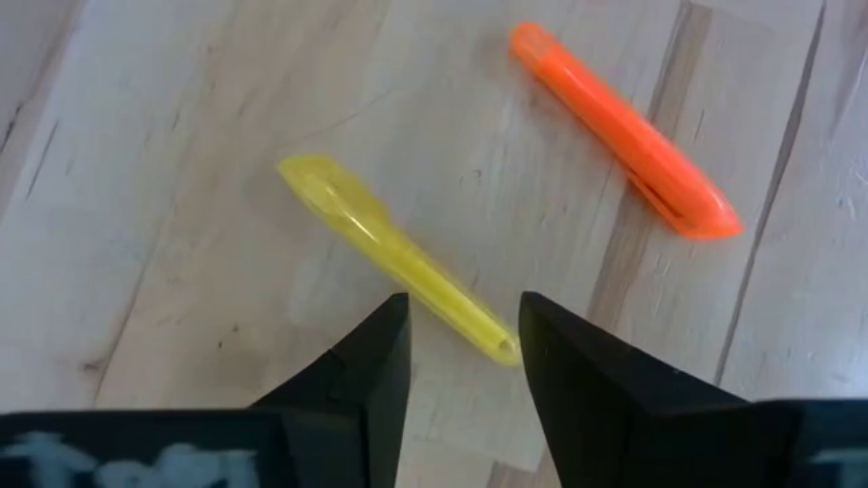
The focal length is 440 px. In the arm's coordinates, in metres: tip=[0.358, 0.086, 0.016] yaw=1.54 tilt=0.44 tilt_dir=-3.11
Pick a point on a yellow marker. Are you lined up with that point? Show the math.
Yellow marker: at (393, 258)
Going straight down, the gripper lands at: (470, 310)
Error right in the image ≈ -0.022 m
Error up in the image ≈ 0.014 m
Image right, in the arm's axes = (cos(yaw), sin(yaw)) = (cos(1.54), sin(1.54)) = (0.031, 1.000)
Image up, in the arm's axes = (-sin(yaw), cos(yaw)) = (-1.000, 0.031)
Move = error right × image right + error up × image up = -0.022 × (0.031, 1.000) + 0.014 × (-1.000, 0.031) = (-0.015, -0.022) m
Target = tip + move = (0.358, 0.086) + (-0.015, -0.022) = (0.343, 0.064) m
Distance to move = √((-0.015)² + (-0.022)²) = 0.027 m
Lined up (within 0.02 m)? 0.027 ≥ 0.02, so no
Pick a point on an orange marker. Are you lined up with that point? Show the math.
Orange marker: at (624, 136)
Going straight down, the gripper lands at: (470, 310)
Error right in the image ≈ 0.044 m
Error up in the image ≈ 0.049 m
Image right, in the arm's axes = (cos(yaw), sin(yaw)) = (cos(1.54), sin(1.54)) = (0.031, 1.000)
Image up, in the arm's axes = (-sin(yaw), cos(yaw)) = (-1.000, 0.031)
Move = error right × image right + error up × image up = 0.044 × (0.031, 1.000) + 0.049 × (-1.000, 0.031) = (-0.048, 0.046) m
Target = tip + move = (0.358, 0.086) + (-0.048, 0.046) = (0.310, 0.132) m
Distance to move = √((-0.048)² + 0.046²) = 0.066 m
Lined up (within 0.02 m)? 0.066 ≥ 0.02, so no
